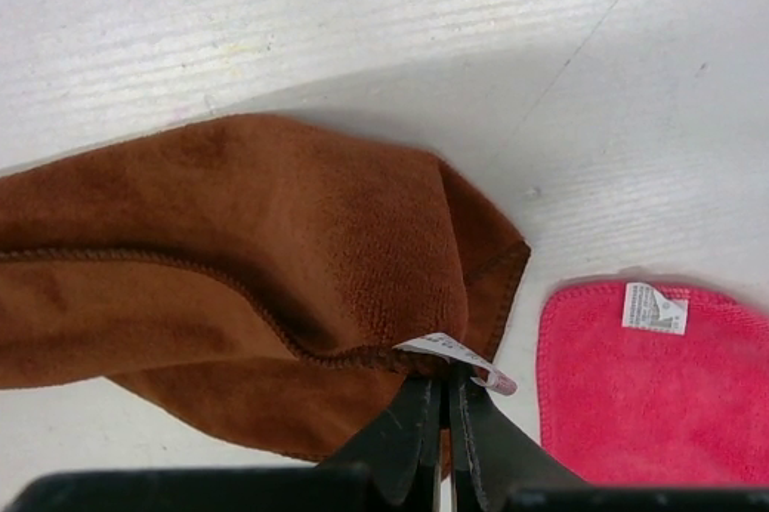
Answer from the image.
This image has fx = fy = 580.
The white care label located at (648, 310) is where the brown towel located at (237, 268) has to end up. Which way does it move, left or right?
right

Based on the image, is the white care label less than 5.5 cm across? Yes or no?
yes

